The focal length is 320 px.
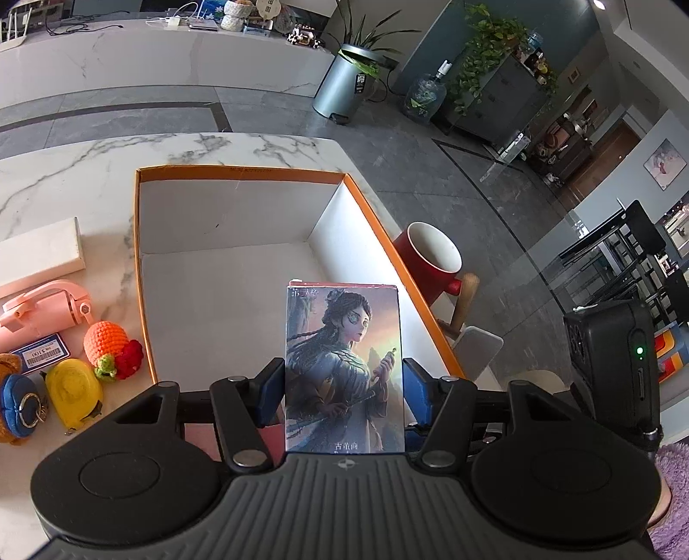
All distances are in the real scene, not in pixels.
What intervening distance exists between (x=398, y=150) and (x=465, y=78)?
3.699 feet

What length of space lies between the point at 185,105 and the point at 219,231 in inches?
49.40

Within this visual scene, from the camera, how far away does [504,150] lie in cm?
301.2

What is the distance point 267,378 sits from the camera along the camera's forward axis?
0.113 metres

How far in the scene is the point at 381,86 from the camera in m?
2.063

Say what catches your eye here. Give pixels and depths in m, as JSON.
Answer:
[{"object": "card box", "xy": [345, 371], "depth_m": 0.136}, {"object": "tray", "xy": [241, 172], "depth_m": 0.263}]

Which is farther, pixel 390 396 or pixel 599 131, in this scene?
pixel 599 131

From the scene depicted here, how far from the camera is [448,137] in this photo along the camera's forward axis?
244.3 cm

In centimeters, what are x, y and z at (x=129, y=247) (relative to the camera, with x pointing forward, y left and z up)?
(28.9, 23.2, 4.4)

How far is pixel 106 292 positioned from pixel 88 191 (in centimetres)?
15.8

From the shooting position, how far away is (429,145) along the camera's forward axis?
82.16 inches

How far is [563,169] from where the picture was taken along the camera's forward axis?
372.5 cm

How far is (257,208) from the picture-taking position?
0.313 meters

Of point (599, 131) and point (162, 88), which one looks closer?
point (162, 88)

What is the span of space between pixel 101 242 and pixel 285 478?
1.137 feet

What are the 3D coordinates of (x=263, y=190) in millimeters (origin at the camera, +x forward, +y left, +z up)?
(295, 79, 95)

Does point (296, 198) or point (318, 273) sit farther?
point (318, 273)

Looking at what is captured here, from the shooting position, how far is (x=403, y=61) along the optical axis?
1955mm
